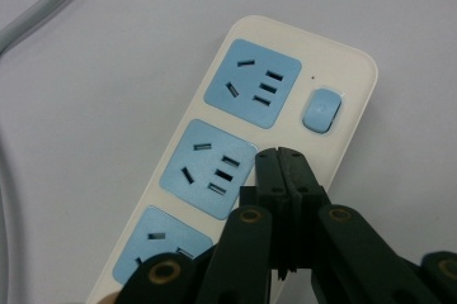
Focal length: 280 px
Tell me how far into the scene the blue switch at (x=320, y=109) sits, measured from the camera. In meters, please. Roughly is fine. 0.11 m
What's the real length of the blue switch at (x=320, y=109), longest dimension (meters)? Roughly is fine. 0.02 m
